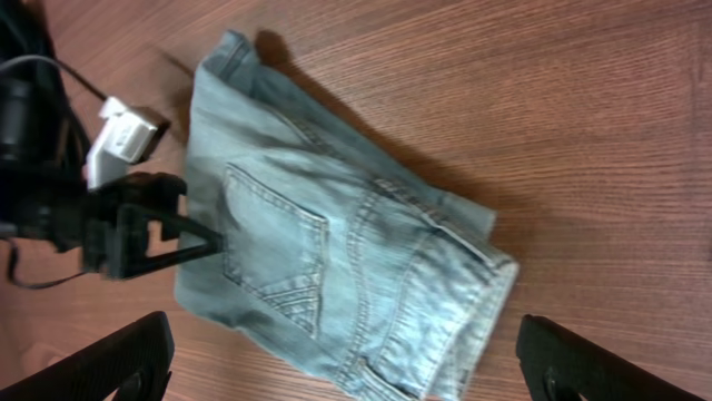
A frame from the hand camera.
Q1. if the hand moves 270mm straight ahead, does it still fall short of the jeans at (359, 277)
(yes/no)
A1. No.

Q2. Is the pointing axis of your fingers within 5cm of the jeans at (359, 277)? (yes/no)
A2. No.

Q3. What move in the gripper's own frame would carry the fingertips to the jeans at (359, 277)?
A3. Right: 4mm, down: 87mm and forward: 140mm.

